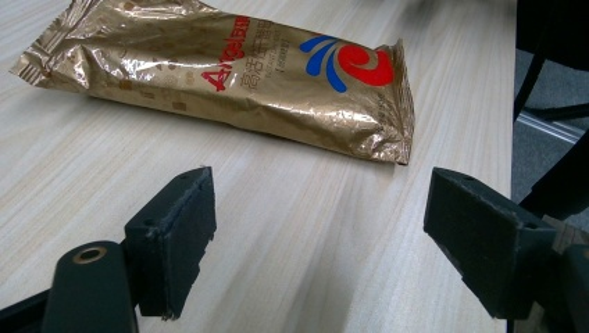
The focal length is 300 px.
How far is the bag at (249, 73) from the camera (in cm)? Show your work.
Actual size ≈ 19.7 cm
Endpoints: (44, 33), (413, 106)
Size in pixels = √((413 − 44)² + (106 − 33)²) = 376 px
Distance from the camera = focal length × actual size / size in pixels = 300 × 19.7 / 376 = 15.7 cm
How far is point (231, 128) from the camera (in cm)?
16.7
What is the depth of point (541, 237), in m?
0.06
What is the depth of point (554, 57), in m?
1.23
